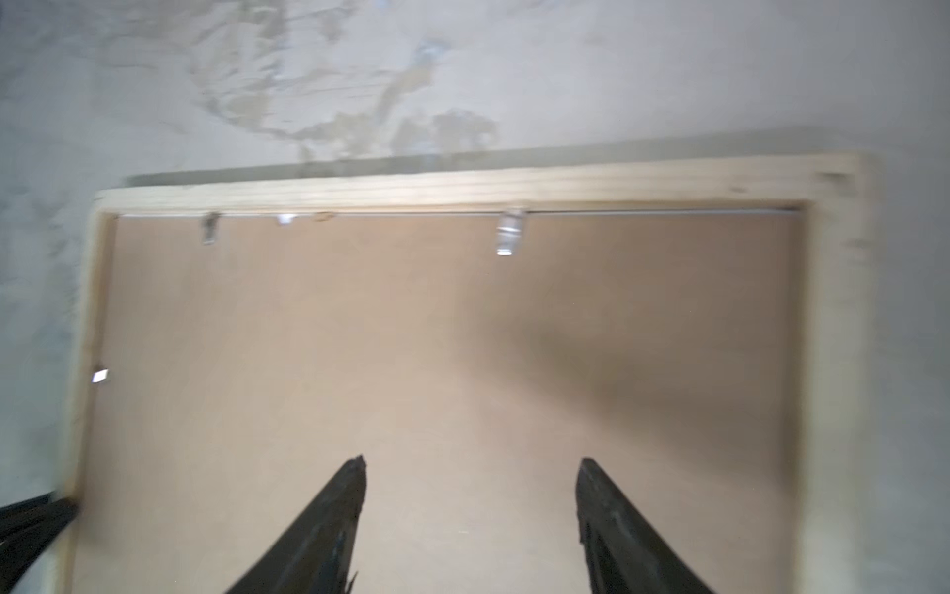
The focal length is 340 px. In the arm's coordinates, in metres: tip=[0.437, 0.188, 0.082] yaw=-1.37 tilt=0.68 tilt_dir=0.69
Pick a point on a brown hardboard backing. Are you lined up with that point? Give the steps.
Brown hardboard backing: at (302, 345)
Going straight down, the gripper lands at: (516, 428)
Error right in the picture: about -0.127 m
Error up in the picture: about 0.035 m
Picture right, in the arm's axes = (cos(yaw), sin(yaw)) = (cos(-1.37), sin(-1.37)) = (0.199, -0.980)
Picture up, in the arm's axes = (-sin(yaw), cos(yaw)) = (0.980, 0.199)
Move = error right * picture right + error up * picture up = -0.127 * (0.199, -0.980) + 0.035 * (0.980, 0.199) = (0.009, 0.131) m
New position = tip + move = (0.437, 0.188) + (0.009, 0.131) = (0.446, 0.319) m
Length of the move = sqrt(0.009^2 + 0.131^2) = 0.131 m
Lined up (within 0.02 m)? 0.131 >= 0.02, so no
